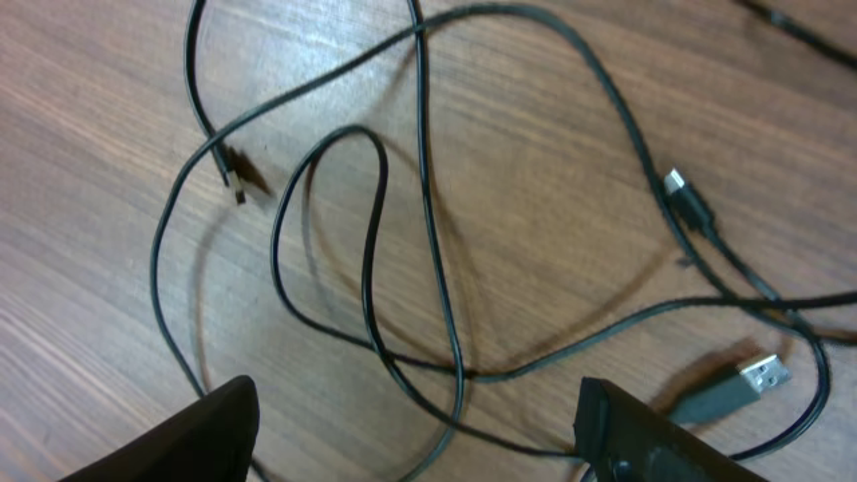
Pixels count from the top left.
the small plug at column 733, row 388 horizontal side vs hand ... right
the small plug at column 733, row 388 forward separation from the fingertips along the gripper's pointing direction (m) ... 0.054
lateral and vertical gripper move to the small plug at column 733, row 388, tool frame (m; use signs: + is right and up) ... 0.117, -0.048
